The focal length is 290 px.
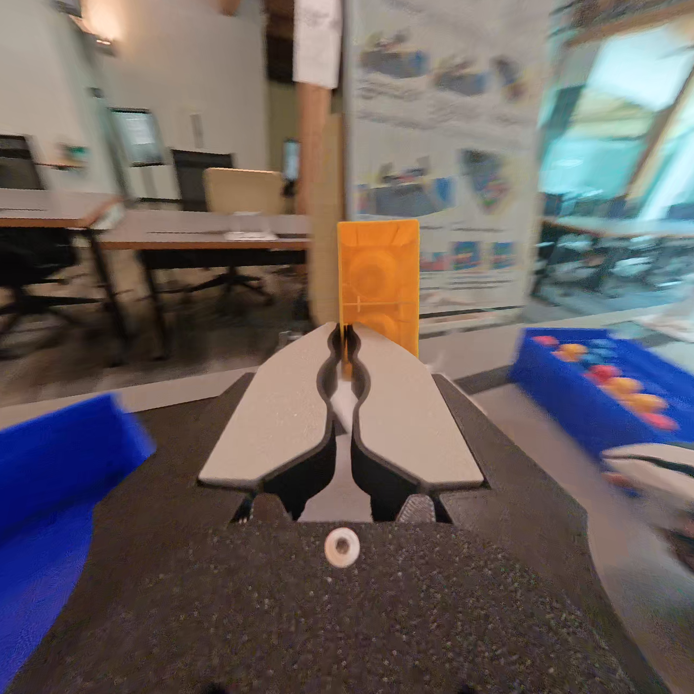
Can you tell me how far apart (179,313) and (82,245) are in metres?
1.983

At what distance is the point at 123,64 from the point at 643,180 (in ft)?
26.112

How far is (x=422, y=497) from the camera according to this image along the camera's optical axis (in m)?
0.060

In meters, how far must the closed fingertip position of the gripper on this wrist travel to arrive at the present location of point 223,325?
2.088

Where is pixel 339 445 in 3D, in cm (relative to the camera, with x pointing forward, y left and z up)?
(40.2, 1.0, -13.6)

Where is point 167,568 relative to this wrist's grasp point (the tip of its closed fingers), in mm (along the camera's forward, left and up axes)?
(-97, 27, -44)

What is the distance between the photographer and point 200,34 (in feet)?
15.664

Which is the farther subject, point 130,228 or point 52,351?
point 52,351

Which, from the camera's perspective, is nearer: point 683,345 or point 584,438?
point 584,438

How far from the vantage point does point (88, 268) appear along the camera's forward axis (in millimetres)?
2662

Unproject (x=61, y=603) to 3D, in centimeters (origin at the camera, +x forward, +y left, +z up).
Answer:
(23.7, 23.2, -20.8)

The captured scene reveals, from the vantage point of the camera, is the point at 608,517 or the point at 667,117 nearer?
the point at 608,517

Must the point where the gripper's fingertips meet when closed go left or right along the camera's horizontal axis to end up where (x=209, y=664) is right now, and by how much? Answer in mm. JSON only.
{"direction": "left", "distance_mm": 17}

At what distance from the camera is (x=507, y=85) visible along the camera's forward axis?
0.349 meters

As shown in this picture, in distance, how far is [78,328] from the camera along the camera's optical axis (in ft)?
6.007

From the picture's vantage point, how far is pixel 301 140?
2.224 metres

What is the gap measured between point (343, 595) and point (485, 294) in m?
0.424

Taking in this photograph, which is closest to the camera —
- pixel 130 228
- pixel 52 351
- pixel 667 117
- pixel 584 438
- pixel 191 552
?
pixel 191 552

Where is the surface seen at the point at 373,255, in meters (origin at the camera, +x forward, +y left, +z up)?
(0.122, -0.011, 0.038)

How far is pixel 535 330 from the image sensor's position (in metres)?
0.548

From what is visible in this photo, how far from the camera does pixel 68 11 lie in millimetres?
3090

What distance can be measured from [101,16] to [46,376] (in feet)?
19.984

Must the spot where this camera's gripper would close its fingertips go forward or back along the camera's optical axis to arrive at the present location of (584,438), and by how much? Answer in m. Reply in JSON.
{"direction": "forward", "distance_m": 0.294}

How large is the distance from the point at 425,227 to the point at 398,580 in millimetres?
361

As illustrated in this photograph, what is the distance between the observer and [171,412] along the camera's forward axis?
421mm

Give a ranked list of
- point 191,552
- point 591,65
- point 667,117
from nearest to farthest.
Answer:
1. point 191,552
2. point 667,117
3. point 591,65

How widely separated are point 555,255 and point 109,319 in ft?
13.134
